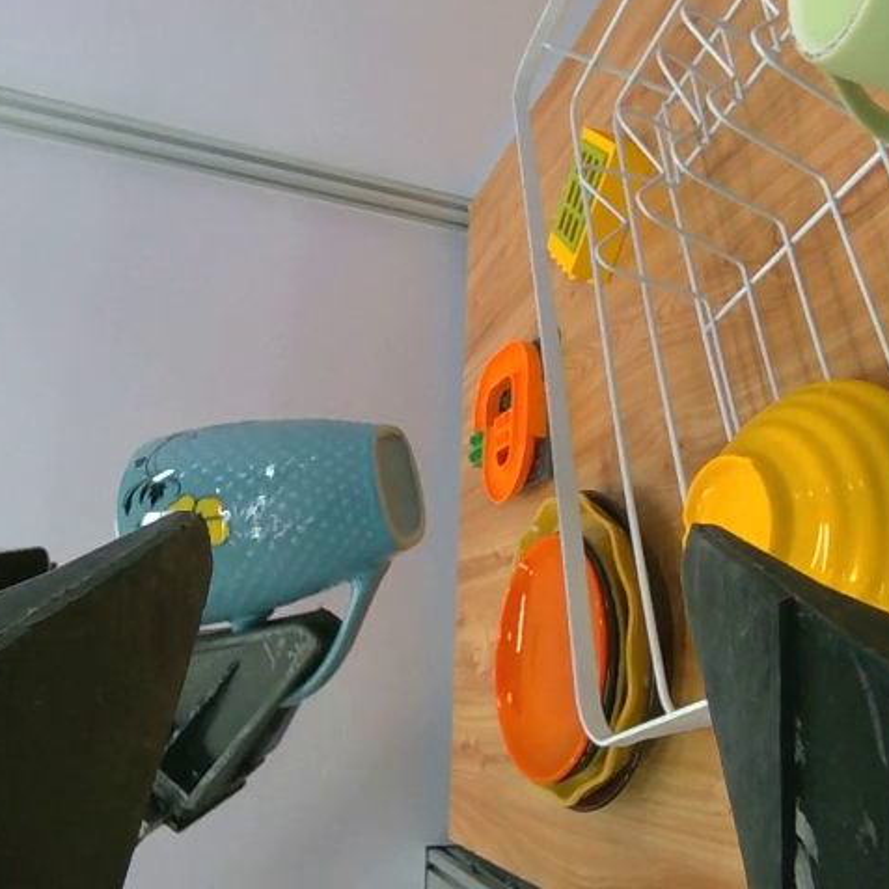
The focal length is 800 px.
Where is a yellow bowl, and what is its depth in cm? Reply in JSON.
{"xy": [826, 487], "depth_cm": 27.8}
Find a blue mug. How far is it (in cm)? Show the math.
Location: (299, 487)
Edge pixels: (202, 428), (372, 595)
Apparent span = √((372 − 202)² + (595 − 428)²) = 238 px
True span ≈ 9.5 cm
Distance from the camera = focal length × true span ÷ apparent span = 800 × 9.5 ÷ 238 = 31.9 cm
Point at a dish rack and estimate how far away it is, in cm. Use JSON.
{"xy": [722, 54], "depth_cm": 49.1}
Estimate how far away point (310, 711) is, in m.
0.796
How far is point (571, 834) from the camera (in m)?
0.542
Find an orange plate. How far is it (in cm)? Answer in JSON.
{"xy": [533, 692], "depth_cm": 52.6}
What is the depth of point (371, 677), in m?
0.823
